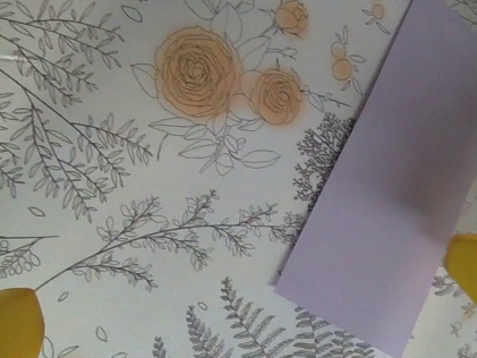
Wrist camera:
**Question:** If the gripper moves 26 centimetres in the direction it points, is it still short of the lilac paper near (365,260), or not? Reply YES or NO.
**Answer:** NO

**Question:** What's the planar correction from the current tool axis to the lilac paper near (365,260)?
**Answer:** 5.8 centimetres to the right, 8.7 centimetres down

